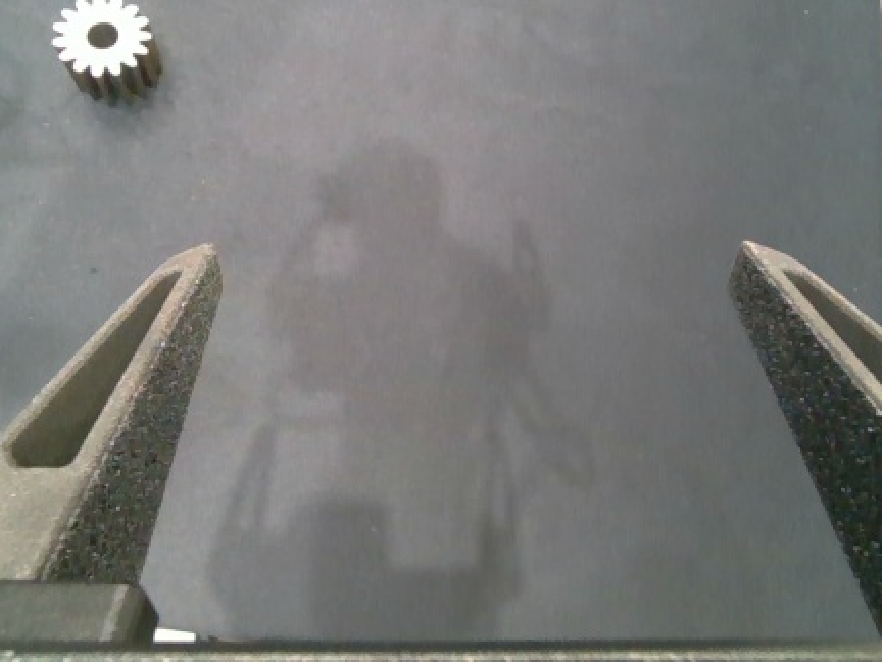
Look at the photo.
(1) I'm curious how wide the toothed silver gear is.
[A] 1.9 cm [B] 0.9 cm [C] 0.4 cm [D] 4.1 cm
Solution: [D]
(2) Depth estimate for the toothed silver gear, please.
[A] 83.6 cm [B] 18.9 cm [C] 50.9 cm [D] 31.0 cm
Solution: [D]
